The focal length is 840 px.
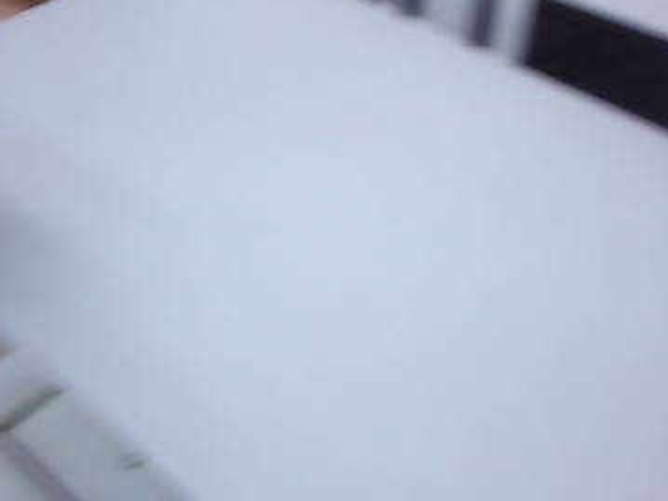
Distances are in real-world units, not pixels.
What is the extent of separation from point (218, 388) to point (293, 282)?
8.8cm

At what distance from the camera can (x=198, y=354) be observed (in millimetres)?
476

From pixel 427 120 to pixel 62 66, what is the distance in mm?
292

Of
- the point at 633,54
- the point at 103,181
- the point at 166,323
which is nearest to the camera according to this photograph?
the point at 166,323

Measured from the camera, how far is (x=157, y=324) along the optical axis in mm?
489

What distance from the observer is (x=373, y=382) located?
46.8 cm

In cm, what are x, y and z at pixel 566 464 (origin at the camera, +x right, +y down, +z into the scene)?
(11.9, 10.9, 43.7)

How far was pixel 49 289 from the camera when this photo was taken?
505 mm

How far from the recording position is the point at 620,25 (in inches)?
26.38

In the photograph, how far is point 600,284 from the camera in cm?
52.7

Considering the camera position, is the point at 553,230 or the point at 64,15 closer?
the point at 553,230

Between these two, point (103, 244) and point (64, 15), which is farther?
point (64, 15)

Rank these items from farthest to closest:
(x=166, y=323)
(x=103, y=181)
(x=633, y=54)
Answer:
(x=633, y=54)
(x=103, y=181)
(x=166, y=323)

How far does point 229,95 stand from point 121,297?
215 millimetres

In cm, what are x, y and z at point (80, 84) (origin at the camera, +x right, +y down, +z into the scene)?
(-19.7, -12.9, 65.3)

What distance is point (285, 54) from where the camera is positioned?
695mm

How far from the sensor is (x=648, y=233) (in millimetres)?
562

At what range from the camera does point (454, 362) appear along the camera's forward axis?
48.0 cm

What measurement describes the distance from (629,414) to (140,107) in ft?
1.321

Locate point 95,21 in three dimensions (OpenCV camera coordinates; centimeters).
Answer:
(-20.3, -19.6, 71.7)

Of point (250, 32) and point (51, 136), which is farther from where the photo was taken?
point (250, 32)

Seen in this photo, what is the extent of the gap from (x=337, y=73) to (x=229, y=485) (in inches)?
14.56

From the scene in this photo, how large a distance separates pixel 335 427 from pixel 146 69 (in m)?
0.360
